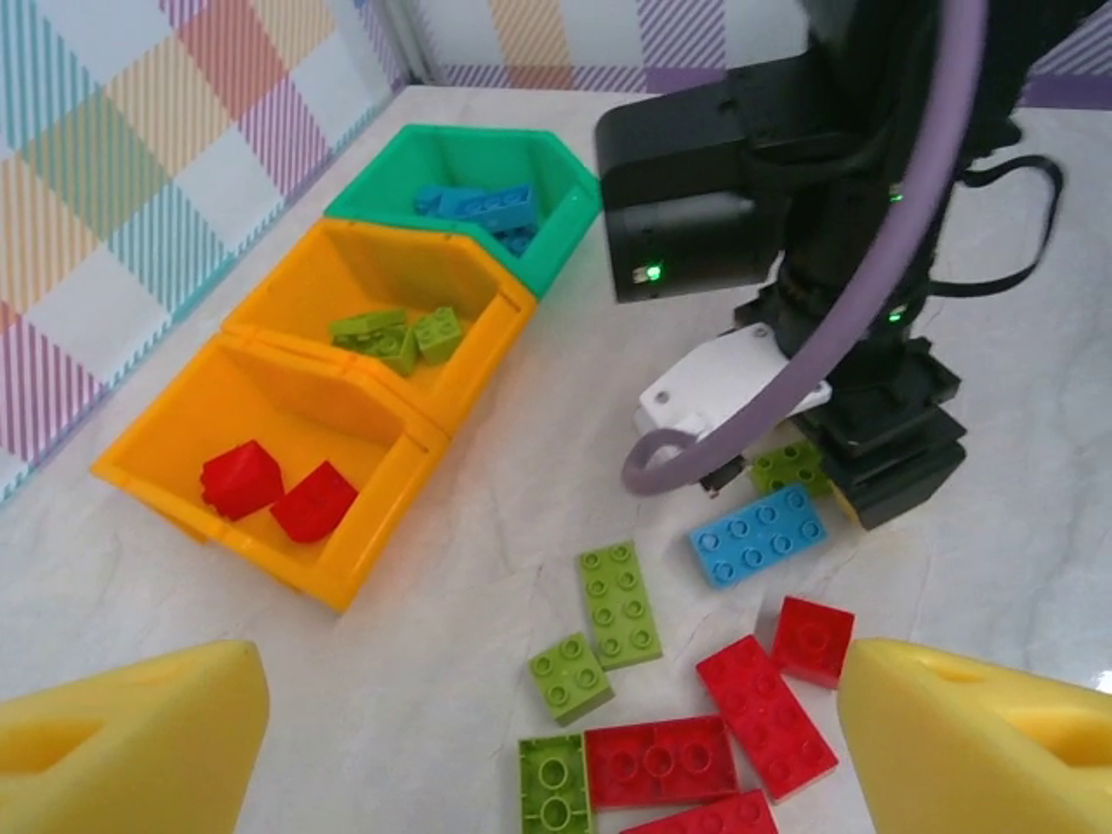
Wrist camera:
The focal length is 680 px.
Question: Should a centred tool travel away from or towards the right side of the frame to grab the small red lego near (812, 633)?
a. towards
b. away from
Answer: a

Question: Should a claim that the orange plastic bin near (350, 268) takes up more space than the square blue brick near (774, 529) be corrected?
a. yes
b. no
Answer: b

